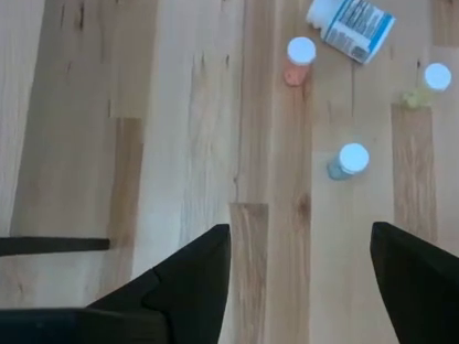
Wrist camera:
Seen by the camera, which item is not farther right, the white cap located at (437,74) or the small bottle located at (347,164)?
The small bottle.
Supposing the image were spun a quarter turn twice, would the small bottle located at (347,164) lie to the left or right of the white cap located at (437,74)?
Right.
